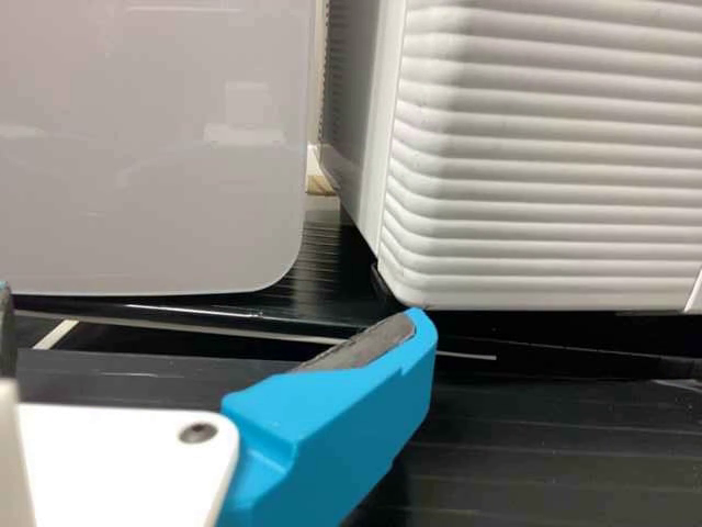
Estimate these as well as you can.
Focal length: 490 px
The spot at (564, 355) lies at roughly 28.5 centimetres from the camera.
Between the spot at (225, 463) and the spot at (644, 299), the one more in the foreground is the spot at (225, 463).
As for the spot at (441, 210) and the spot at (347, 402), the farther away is the spot at (441, 210).
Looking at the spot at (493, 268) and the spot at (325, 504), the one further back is the spot at (493, 268).
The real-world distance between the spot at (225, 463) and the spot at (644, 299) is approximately 24.6 centimetres.
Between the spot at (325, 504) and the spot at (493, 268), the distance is 16.6 centimetres.
